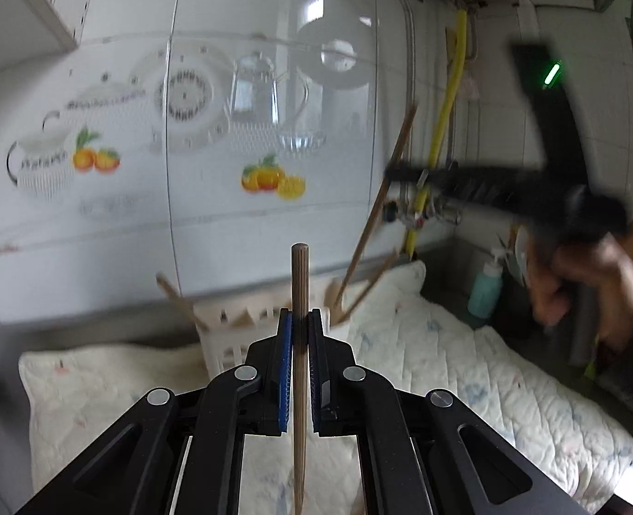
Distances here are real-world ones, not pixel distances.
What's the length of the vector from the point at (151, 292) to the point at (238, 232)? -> Estimated: 154 mm.
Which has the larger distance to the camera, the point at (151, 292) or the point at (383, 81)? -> The point at (383, 81) is deeper.
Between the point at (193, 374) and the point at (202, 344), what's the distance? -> ~139 mm
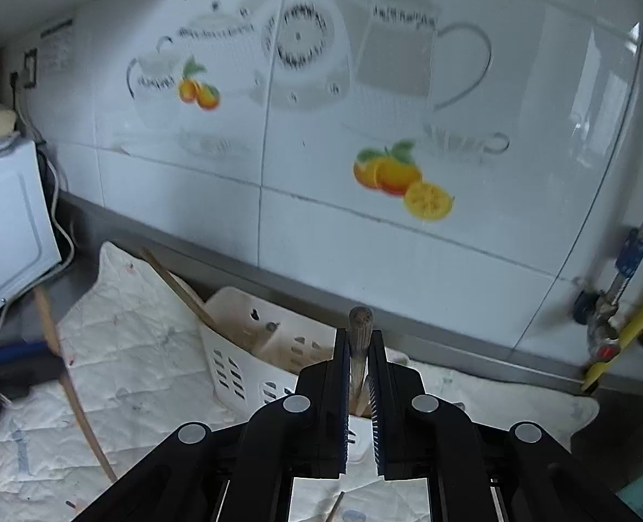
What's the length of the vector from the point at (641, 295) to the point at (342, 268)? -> Estimated: 353 mm.
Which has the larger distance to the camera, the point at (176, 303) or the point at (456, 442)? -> The point at (176, 303) is deeper.
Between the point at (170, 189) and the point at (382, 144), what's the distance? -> ~288 mm
